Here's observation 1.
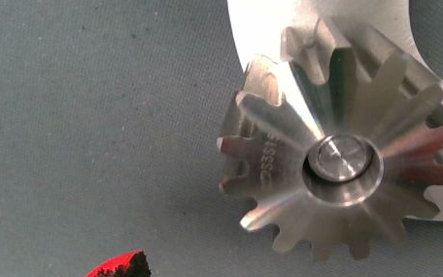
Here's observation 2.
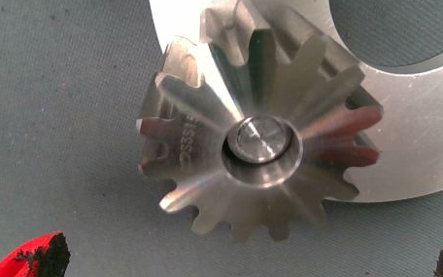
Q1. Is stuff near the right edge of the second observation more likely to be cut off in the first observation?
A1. yes

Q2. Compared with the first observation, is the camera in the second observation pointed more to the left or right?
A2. right

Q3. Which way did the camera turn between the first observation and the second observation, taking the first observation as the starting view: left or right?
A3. right

